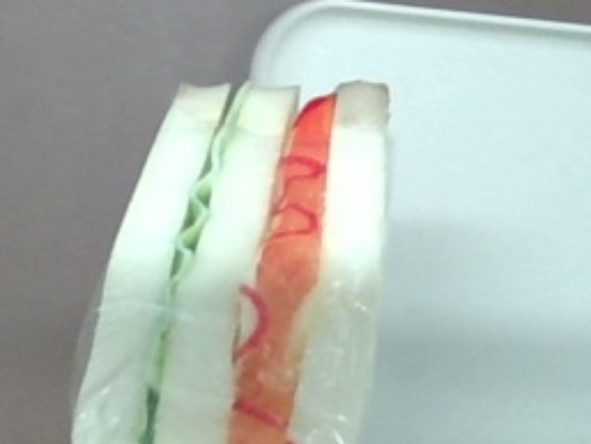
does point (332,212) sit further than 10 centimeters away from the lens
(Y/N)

Y

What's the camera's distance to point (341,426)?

Maybe 13.0 centimeters.

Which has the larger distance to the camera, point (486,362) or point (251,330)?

Looks like point (486,362).

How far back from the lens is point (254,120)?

Depth: 16.5 centimeters.

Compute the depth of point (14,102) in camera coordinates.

Maybe 40.6 centimeters.

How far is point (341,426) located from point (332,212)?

Just about 3.6 centimeters.

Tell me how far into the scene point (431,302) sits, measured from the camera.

Maybe 41.7 centimeters.

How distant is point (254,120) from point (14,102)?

Around 27.1 centimeters.

